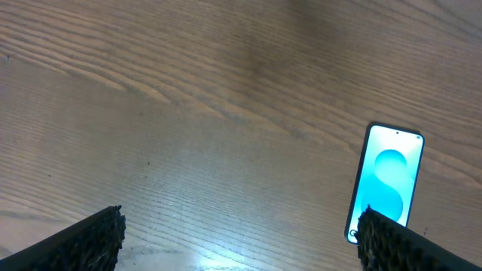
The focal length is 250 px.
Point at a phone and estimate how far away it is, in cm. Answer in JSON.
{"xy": [388, 165], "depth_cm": 31.5}
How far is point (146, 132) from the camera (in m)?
0.31
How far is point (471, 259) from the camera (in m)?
0.33
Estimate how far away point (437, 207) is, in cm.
32.5
